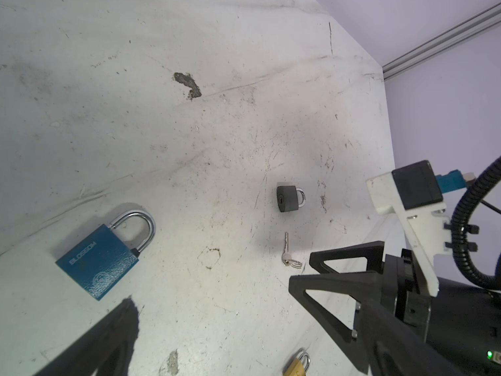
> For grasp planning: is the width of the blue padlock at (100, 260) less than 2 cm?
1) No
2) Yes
1)
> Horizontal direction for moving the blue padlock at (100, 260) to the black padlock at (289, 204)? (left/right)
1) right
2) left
1)
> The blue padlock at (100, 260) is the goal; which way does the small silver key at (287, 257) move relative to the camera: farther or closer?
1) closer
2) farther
1)
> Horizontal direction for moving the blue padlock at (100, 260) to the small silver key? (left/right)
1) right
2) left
1)
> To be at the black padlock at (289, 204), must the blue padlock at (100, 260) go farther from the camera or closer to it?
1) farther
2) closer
1)
